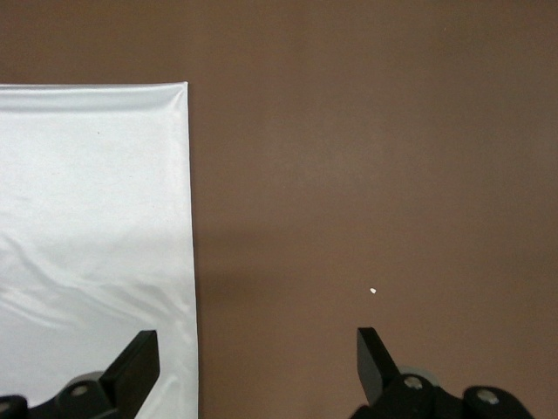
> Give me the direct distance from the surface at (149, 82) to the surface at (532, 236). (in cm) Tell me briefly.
As the crow flies, the surface at (149, 82) to the surface at (532, 236) is 70.1 cm.
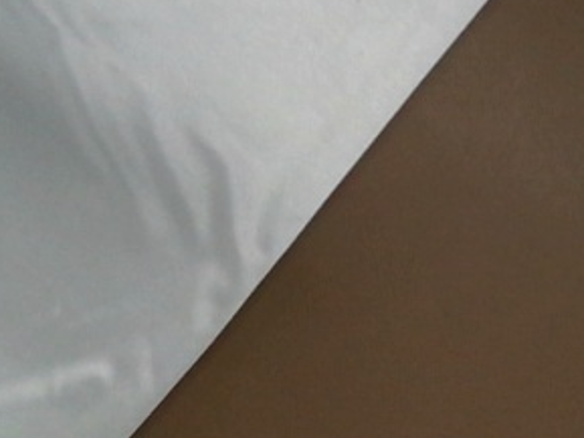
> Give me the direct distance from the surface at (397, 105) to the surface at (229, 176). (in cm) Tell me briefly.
As the crow flies, the surface at (397, 105) to the surface at (229, 176) is 11.8 cm.
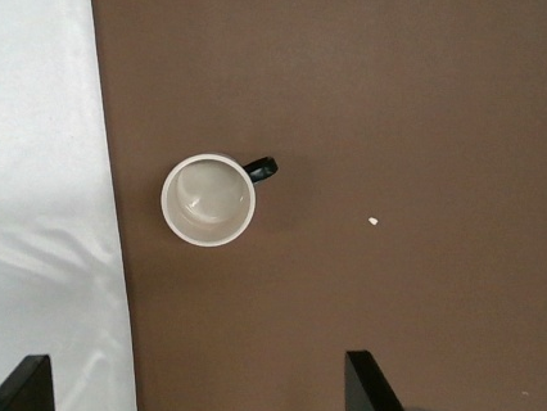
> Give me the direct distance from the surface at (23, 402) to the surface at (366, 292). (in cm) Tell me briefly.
As the crow flies, the surface at (23, 402) to the surface at (366, 292) is 52.6 cm.
